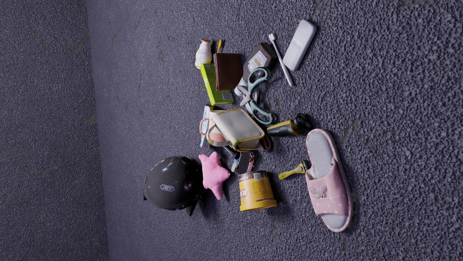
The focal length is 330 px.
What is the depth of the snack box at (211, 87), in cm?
119.3
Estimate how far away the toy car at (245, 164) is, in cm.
114.2
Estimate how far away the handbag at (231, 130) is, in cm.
105.1
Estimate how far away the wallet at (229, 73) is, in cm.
111.8
